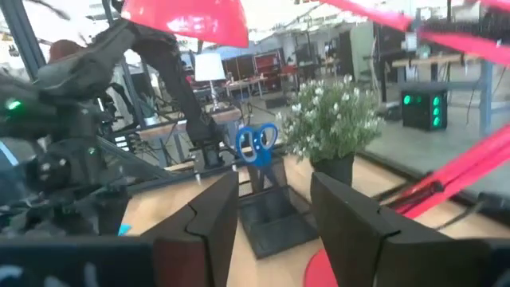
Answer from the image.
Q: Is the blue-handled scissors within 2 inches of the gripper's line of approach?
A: nope
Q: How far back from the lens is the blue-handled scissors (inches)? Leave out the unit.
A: 18.0
